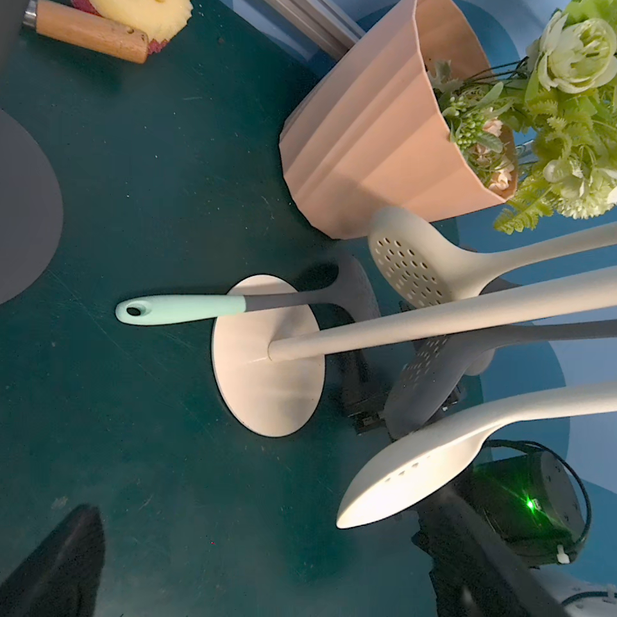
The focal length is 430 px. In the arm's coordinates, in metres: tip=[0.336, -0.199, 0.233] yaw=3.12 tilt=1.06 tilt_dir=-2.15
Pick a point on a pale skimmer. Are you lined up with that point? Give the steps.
Pale skimmer: pixel (407, 259)
Going straight down, the gripper lands at: (4, 470)
Error right in the image ≈ 0.199 m
Error up in the image ≈ 0.126 m
Image right, in the arm's axes = (cos(yaw), sin(yaw)) = (cos(3.12), sin(3.12)) = (-1.000, 0.022)
Image up, in the arm's axes = (-sin(yaw), cos(yaw)) = (-0.022, -1.000)
Move = error right · image right + error up · image up = 0.199 · (-1.000, 0.022) + 0.126 · (-0.022, -1.000) = (-0.202, -0.122) m
Goal = tip + move = (0.336, -0.199) + (-0.202, -0.122) = (0.134, -0.321) m
Distance to move = √((-0.202)² + (-0.122)²) = 0.236 m
Lined up (within 0.02 m)? 0.236 ≥ 0.02, so no
